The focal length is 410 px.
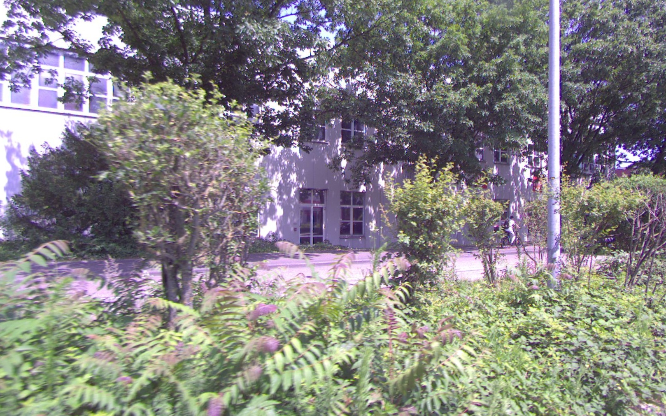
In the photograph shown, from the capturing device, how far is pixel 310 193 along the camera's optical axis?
26528 millimetres

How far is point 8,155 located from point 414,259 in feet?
72.0

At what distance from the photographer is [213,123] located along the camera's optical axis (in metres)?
2.78

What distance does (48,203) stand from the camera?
1419 cm

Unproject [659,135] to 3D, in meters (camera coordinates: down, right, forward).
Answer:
(-5.72, 26.70, 32.28)

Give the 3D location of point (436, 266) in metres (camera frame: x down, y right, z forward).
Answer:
(0.59, 1.09, 4.24)

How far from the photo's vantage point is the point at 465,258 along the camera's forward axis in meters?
15.2

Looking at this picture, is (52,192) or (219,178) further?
(52,192)

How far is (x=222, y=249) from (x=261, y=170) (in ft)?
2.65

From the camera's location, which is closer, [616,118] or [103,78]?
[103,78]

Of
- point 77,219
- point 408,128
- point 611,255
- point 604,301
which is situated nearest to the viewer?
point 604,301

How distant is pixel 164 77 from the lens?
2689 millimetres

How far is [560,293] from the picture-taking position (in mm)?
4621

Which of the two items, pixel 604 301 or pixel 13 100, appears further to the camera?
pixel 13 100

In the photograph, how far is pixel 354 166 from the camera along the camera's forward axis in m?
23.2

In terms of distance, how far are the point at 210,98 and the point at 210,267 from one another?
1.32 meters

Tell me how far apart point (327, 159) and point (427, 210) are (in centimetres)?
2312

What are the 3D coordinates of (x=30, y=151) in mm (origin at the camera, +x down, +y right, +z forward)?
(-2185, -12172, 16796)

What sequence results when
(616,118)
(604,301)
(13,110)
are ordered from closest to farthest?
(604,301) → (13,110) → (616,118)

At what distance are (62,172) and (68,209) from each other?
4.44ft

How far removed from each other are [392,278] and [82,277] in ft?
31.1

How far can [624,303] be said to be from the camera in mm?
4085

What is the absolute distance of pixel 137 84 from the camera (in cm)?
281
